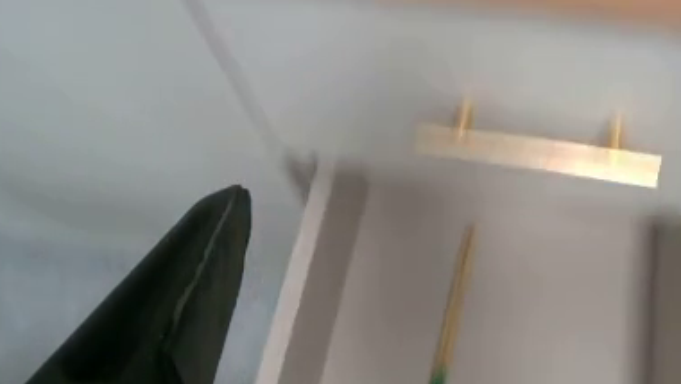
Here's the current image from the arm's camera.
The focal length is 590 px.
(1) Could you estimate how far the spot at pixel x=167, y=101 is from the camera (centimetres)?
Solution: About 45.1 centimetres from the camera.
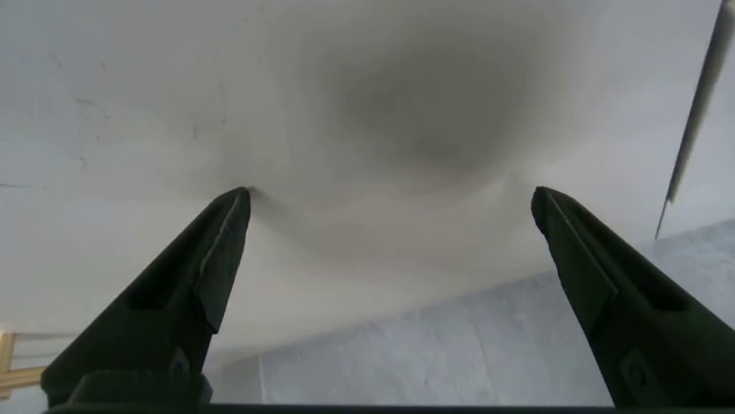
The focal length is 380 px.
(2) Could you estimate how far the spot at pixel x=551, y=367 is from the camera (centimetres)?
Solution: About 56.0 centimetres from the camera.
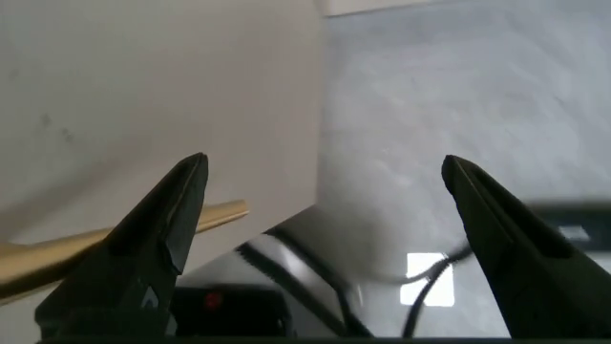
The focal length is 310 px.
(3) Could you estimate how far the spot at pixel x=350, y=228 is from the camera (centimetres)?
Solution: About 75.2 centimetres from the camera.
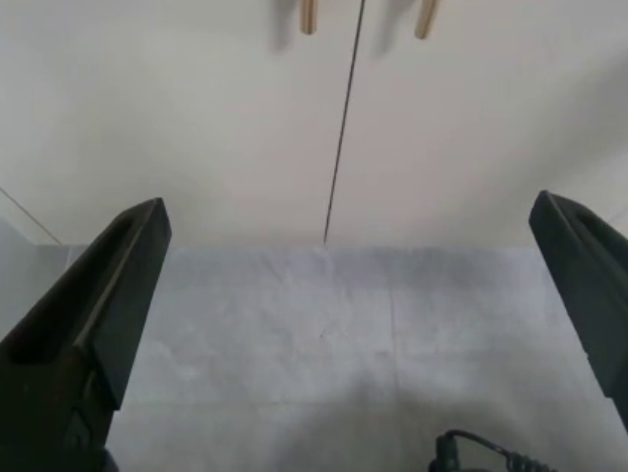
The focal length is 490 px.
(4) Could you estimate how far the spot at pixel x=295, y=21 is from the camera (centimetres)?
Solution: About 37.4 centimetres from the camera.
